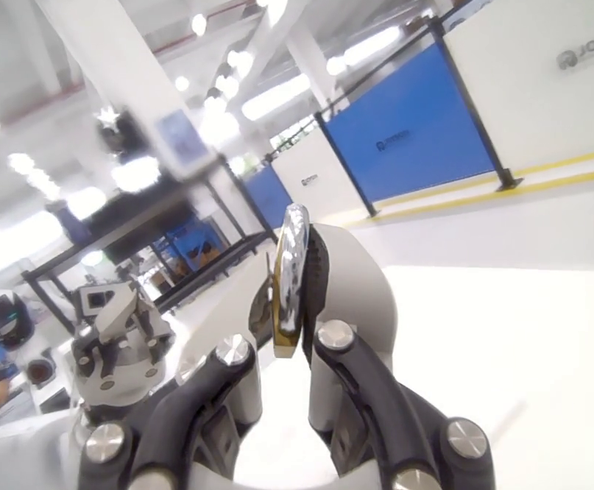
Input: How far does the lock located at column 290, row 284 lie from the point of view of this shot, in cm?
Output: The camera is 11.7cm from the lock located at column 290, row 284.
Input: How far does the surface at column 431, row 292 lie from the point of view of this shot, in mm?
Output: 632mm or so.
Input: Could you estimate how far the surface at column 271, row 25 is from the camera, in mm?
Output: The camera is 5344mm from the surface at column 271, row 25.
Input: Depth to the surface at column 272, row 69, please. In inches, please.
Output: Estimated at 244.8in.
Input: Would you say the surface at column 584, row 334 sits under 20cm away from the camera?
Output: no
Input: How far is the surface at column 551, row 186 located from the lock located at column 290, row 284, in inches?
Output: About 93.0in.
